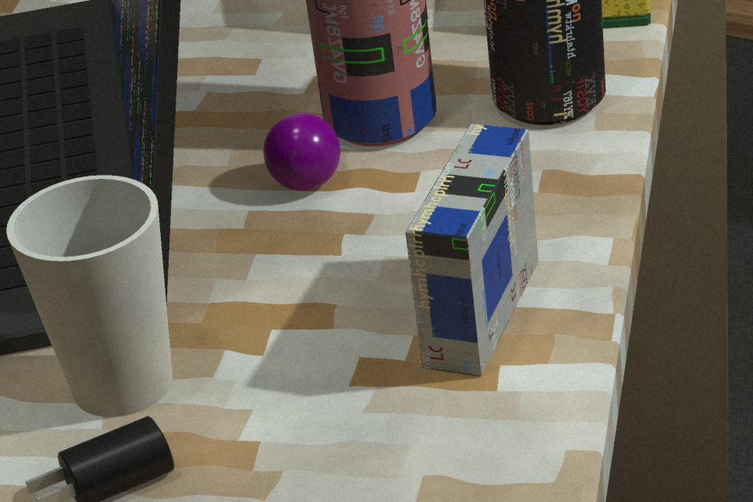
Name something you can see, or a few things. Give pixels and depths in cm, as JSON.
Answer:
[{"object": "box", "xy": [473, 249], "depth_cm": 80.1}, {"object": "cup", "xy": [100, 289], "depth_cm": 79.1}]

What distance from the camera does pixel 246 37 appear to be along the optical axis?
1122 mm

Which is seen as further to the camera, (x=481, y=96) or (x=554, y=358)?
(x=481, y=96)

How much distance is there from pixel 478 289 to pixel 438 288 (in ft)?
0.058

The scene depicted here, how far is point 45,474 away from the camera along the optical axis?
0.790 meters

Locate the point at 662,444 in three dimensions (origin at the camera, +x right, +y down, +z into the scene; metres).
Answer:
(0.279, 0.189, 1.840)

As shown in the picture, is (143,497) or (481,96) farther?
(481,96)

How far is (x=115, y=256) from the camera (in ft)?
2.572

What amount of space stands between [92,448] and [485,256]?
0.187m

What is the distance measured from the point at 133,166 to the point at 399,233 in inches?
5.67

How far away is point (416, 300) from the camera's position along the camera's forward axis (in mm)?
821

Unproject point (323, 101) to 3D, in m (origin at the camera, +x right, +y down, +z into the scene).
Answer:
(-0.028, -0.080, 1.002)

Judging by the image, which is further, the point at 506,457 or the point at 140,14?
the point at 140,14

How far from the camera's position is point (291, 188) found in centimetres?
96.7

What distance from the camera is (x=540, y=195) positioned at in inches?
37.30

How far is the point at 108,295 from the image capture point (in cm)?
79.4

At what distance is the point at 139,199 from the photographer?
82.4 cm

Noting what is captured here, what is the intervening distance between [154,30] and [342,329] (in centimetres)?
16.2
